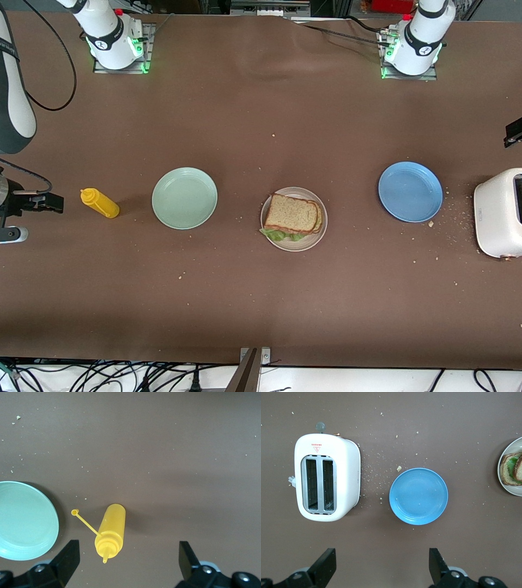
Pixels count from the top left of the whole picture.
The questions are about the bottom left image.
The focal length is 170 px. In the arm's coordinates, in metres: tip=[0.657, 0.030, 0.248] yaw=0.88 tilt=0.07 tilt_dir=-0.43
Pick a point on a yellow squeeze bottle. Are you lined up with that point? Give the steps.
Yellow squeeze bottle: at (110, 528)
Spot straight below the gripper: (134, 488)
Error right in the picture ≈ -0.042 m
Error up in the picture ≈ -0.044 m
Picture right, in the arm's axes = (cos(yaw), sin(yaw)) = (cos(0.88), sin(0.88)) = (0.637, 0.771)
Picture up, in the arm's axes = (-sin(yaw), cos(yaw)) = (-0.771, 0.637)
Move = error right × picture right + error up × picture up = -0.042 × (0.637, 0.771) + (-0.044) × (-0.771, 0.637) = (0.007, -0.060) m
New position = tip + move = (0.657, 0.030) + (0.007, -0.060) = (0.664, -0.030) m
Length of the move = √(0.007² + (-0.060)²) = 0.060 m
Lined up (within 0.02 m)? 0.060 ≥ 0.02, so no
